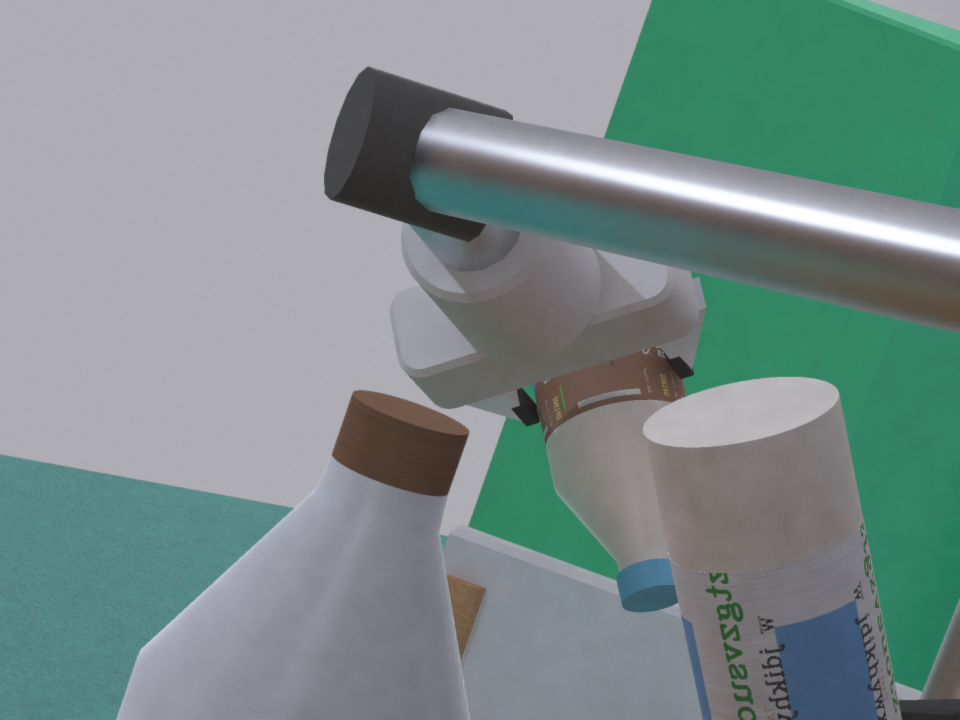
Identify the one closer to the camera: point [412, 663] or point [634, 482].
Point [412, 663] sits closer.
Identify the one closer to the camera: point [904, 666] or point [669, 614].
Point [669, 614] sits closer.
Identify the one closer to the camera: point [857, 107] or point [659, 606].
Point [659, 606] sits closer.
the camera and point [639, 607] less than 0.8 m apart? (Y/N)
N
